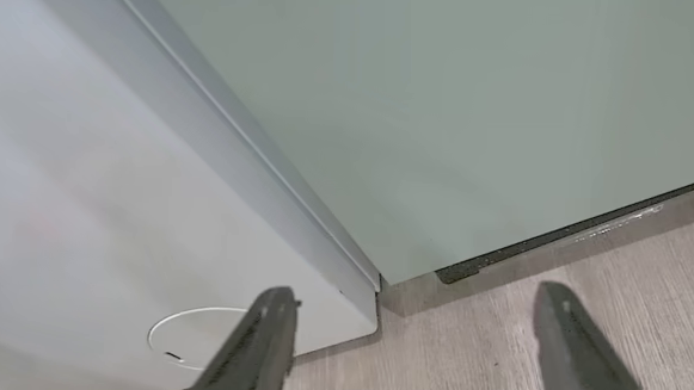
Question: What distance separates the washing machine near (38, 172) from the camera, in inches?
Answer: About 12.8 inches

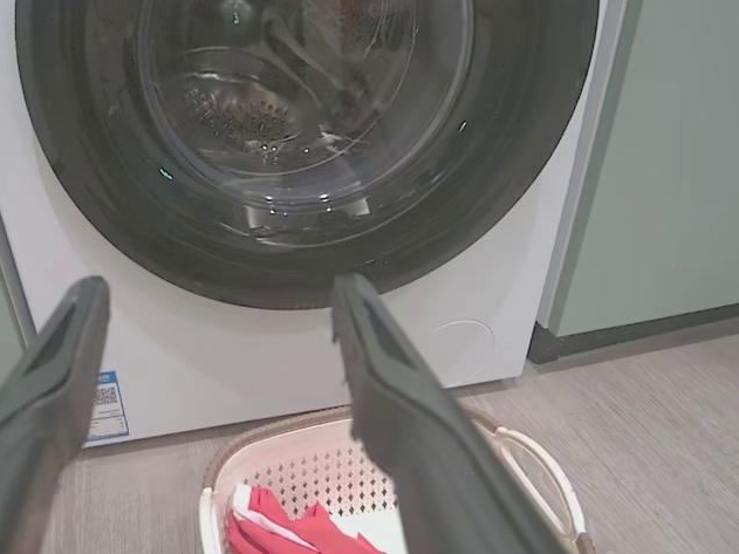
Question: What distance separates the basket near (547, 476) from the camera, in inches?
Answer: About 21.5 inches

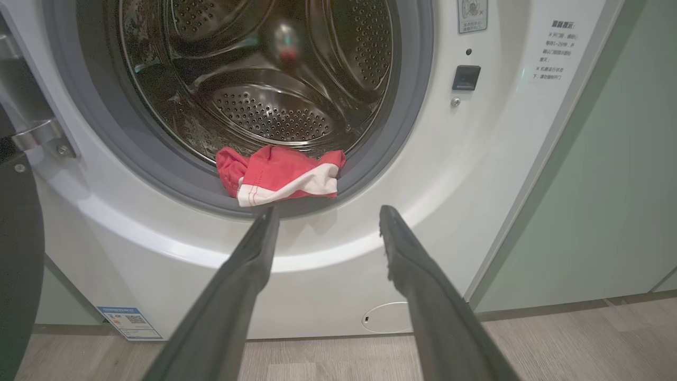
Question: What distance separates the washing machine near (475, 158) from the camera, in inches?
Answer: About 10.7 inches

